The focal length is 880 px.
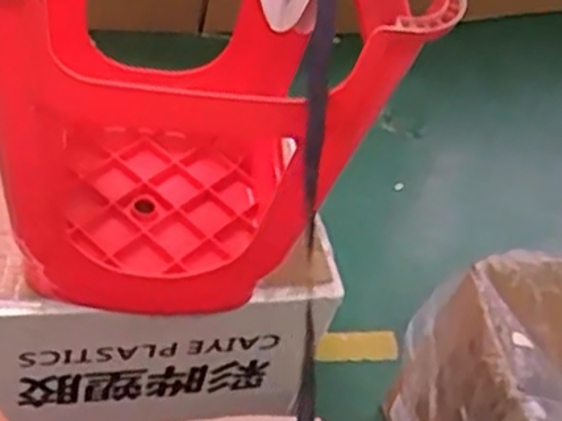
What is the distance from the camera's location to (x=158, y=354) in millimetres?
1022

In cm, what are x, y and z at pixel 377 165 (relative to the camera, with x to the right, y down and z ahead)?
(17.3, -8.4, 163.6)

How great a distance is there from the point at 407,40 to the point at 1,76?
0.949 feet

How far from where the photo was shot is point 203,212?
1.021 meters

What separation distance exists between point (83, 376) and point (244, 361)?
0.194m

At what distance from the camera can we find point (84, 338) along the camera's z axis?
96.8 cm

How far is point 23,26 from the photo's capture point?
22.30 inches

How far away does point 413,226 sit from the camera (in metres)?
1.572

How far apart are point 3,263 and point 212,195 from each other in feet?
0.840

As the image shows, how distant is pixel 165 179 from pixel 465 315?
1.224ft

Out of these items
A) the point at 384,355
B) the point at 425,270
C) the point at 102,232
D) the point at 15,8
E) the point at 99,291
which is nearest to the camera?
the point at 15,8

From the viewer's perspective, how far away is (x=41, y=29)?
562mm

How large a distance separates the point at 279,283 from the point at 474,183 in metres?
0.700

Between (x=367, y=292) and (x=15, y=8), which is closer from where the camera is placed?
(x=15, y=8)

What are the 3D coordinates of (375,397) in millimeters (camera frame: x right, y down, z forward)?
(136, 273, 1354)

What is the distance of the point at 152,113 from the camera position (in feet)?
3.556

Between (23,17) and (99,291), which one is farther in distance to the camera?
(99,291)

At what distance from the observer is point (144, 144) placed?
1.069m

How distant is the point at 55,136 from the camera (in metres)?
0.632

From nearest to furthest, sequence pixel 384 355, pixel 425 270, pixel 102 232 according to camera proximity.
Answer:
pixel 102 232 → pixel 384 355 → pixel 425 270

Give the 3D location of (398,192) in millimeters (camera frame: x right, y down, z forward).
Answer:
(207, -33, 1613)

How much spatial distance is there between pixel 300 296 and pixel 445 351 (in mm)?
192

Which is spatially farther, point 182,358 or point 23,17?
point 182,358
